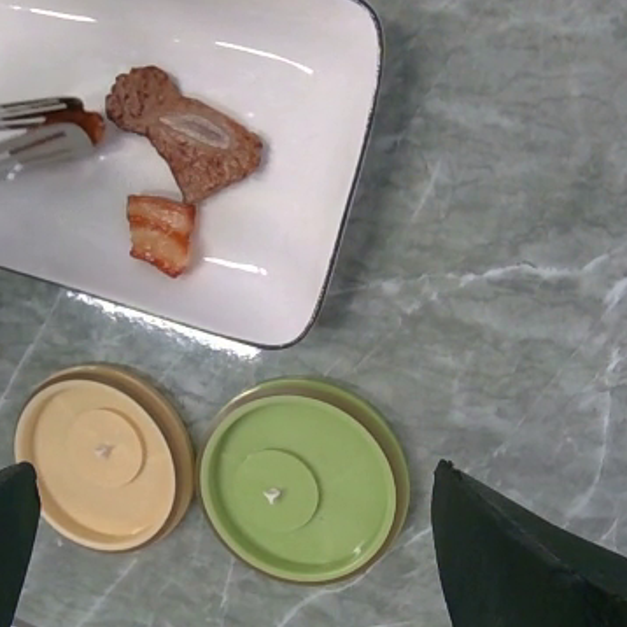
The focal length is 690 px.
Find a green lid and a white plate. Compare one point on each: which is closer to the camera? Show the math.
Green lid: at (295, 477), depth ≈ 36.2 cm
White plate: at (279, 53), depth ≈ 30.3 cm
Compare the depths: 30.3 < 36.2
Closer: white plate
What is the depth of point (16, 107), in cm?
34.2
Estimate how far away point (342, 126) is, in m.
0.297
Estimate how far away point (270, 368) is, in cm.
36.2
